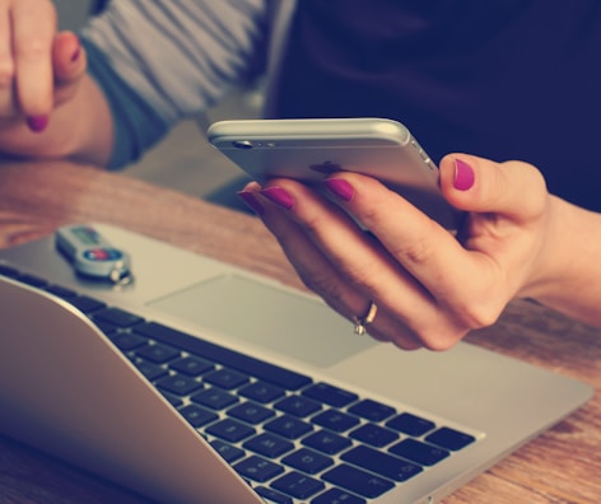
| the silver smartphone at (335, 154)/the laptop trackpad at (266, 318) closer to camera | The silver smartphone |
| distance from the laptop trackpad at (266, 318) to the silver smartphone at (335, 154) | 6.3 inches |
